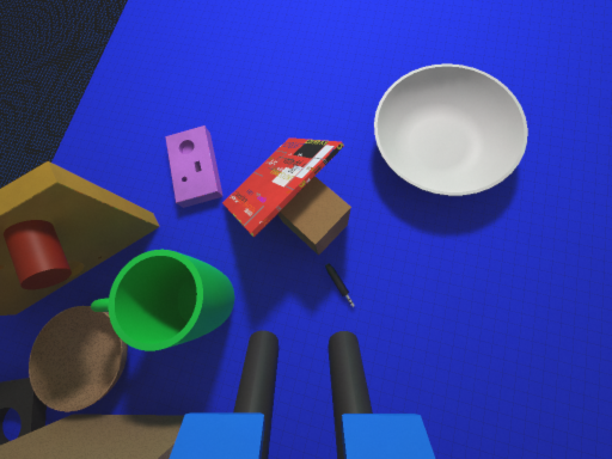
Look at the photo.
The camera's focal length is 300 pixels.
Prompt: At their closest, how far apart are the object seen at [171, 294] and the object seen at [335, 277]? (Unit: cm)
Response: 10

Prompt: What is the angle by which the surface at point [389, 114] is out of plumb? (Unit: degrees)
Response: 39

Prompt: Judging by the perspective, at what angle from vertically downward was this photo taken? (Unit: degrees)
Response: 14

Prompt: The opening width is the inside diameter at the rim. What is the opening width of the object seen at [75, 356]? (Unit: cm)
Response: 9

